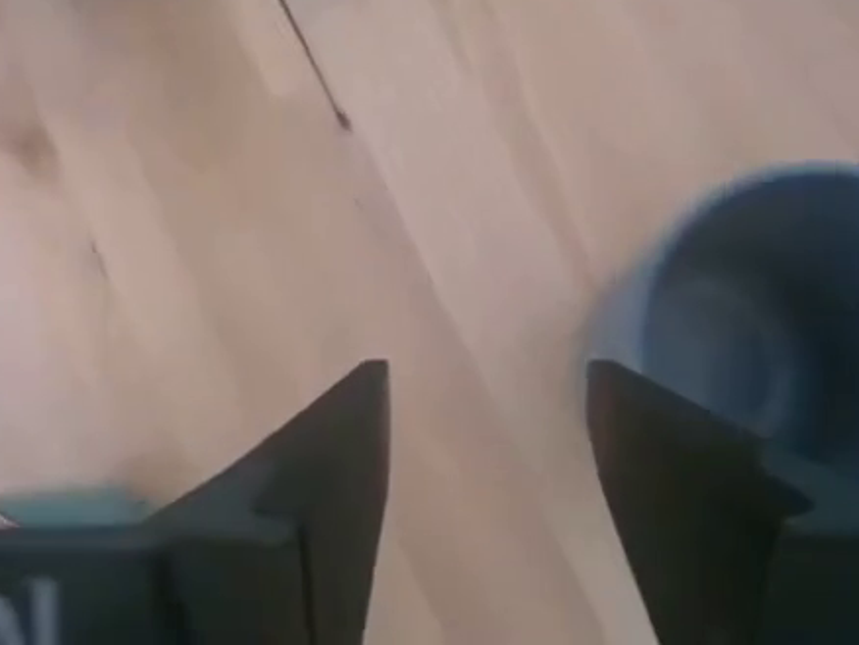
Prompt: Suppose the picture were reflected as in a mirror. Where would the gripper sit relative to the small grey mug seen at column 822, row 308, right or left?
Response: Right.

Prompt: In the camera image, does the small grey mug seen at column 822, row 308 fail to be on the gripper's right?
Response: No.

